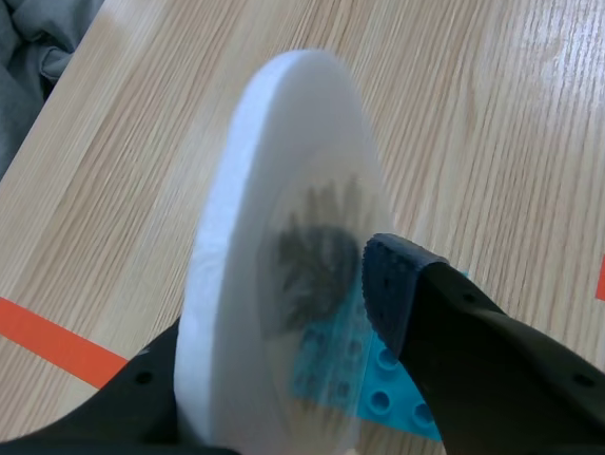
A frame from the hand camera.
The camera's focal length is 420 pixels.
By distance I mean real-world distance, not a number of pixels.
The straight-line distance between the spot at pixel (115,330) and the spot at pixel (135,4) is 266 millimeters.
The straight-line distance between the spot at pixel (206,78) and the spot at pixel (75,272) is 153 millimeters.
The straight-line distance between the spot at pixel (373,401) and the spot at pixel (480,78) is 167 millimeters.
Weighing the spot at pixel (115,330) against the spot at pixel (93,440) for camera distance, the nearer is the spot at pixel (93,440).
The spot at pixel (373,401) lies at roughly 156 millimeters from the camera.
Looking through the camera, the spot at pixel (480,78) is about 214 millimeters away.
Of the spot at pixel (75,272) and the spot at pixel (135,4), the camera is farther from the spot at pixel (135,4).
